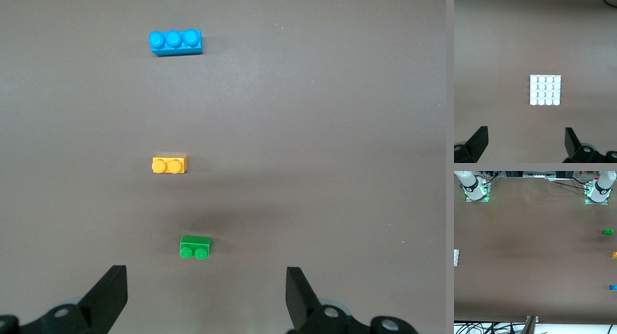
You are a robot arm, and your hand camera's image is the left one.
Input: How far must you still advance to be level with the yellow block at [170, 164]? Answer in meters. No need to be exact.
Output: 0.37 meters forward.
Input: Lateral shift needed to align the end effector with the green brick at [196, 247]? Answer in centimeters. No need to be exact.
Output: 5 centimeters left, roughly.
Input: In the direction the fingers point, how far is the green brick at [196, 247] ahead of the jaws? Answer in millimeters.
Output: 396 millimeters along the approach axis.
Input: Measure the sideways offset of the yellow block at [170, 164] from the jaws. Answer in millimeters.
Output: My estimate is 98 millimeters left.
